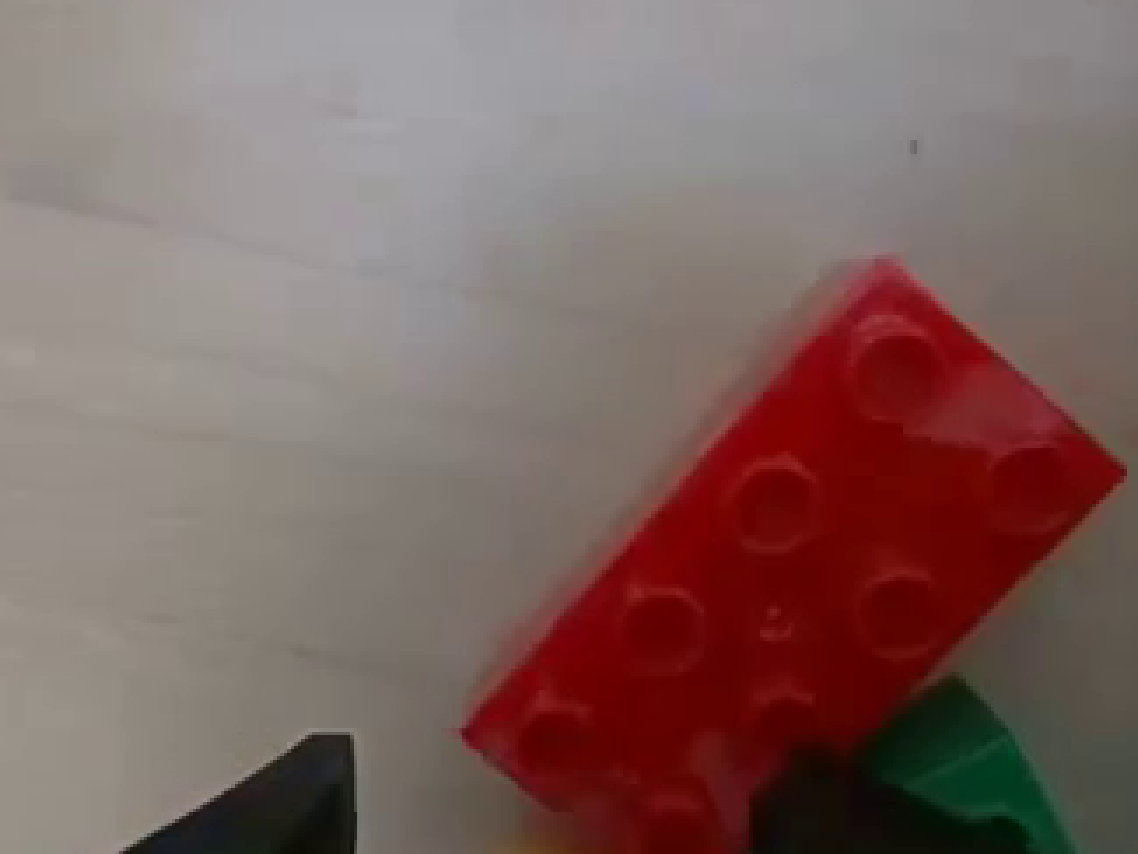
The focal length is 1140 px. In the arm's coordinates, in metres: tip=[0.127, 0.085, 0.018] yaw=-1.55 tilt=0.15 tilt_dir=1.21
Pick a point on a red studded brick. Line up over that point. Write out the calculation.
Red studded brick: at (789, 575)
Spot straight below the gripper: (569, 736)
Offset right in the picture ≈ 0.020 m
Offset up in the picture ≈ 0.019 m
Picture right, in the arm's axes = (cos(yaw), sin(yaw)) = (cos(-1.55), sin(-1.55)) = (0.021, -1.000)
Picture up, in the arm's axes = (-sin(yaw), cos(yaw)) = (1.000, 0.021)
Move = offset right × picture right + offset up × picture up = 0.020 × (0.021, -1.000) + 0.019 × (1.000, 0.021) = (0.019, -0.020) m
New position = tip + move = (0.127, 0.085) + (0.019, -0.020) = (0.146, 0.065) m
Length of the move = √(0.019² + (-0.020)²) = 0.028 m
Lined up before the move (within 0.02 m)? 0.028 ≥ 0.02, so no
